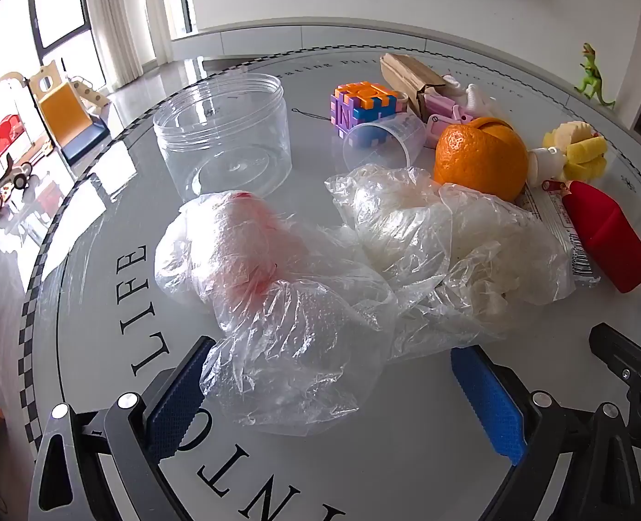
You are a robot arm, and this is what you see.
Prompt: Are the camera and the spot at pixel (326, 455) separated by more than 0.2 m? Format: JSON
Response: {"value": false}

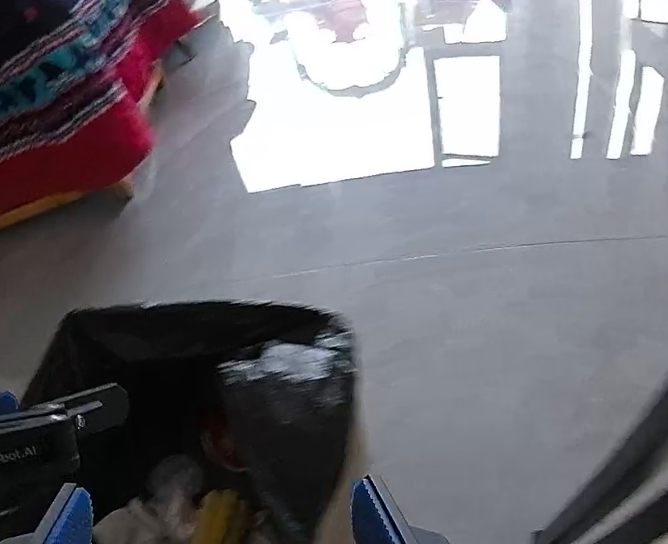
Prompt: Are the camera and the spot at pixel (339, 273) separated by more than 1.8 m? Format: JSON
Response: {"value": false}

